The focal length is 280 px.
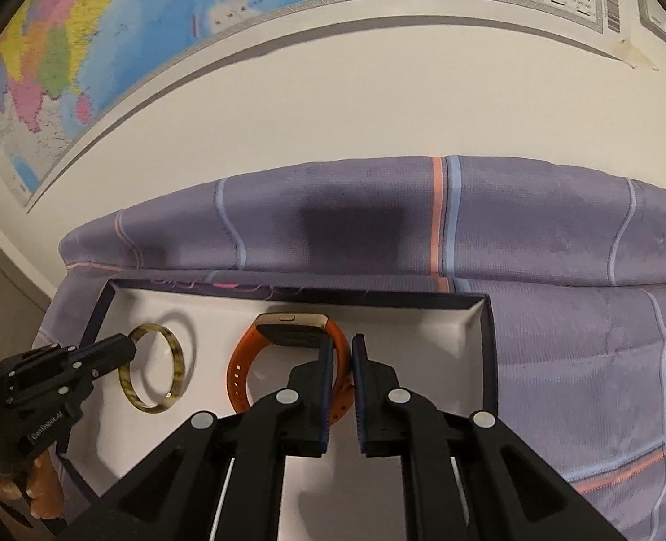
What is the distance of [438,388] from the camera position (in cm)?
12.0

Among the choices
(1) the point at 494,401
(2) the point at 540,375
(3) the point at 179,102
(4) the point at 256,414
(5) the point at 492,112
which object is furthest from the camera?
(3) the point at 179,102

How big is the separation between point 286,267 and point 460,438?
193 mm

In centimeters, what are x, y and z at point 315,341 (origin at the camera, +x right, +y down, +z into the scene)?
(-0.9, 3.6, 13.6)

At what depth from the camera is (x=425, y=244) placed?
7.45 inches

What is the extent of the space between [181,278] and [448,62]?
220 millimetres

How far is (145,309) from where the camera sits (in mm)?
194

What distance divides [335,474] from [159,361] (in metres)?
0.146

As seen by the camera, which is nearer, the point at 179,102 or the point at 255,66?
the point at 255,66

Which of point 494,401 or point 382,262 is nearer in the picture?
point 494,401

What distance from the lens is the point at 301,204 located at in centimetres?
19.0

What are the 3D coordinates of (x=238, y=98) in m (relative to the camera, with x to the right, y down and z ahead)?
(-0.064, -0.116, 0.152)

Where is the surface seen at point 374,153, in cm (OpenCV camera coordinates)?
(2.8, -7.9, 17.2)

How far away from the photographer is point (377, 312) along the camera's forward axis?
0.449 ft

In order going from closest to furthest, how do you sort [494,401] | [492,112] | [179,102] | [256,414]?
1. [256,414]
2. [494,401]
3. [492,112]
4. [179,102]

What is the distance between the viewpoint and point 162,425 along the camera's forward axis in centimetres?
13.7

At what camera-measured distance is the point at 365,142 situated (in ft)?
0.551

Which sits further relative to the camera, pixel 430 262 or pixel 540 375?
pixel 430 262

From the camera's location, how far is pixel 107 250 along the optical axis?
28.7 centimetres

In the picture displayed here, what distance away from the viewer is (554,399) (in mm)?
97

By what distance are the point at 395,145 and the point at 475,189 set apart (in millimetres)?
59

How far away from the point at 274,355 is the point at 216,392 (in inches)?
1.81

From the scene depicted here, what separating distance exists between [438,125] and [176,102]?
18.7cm
